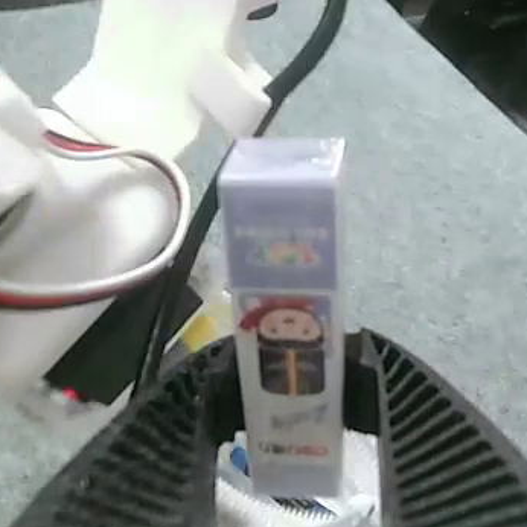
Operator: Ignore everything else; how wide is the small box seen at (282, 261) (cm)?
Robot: about 1.8 centimeters
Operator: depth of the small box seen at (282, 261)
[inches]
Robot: about 4.5 inches
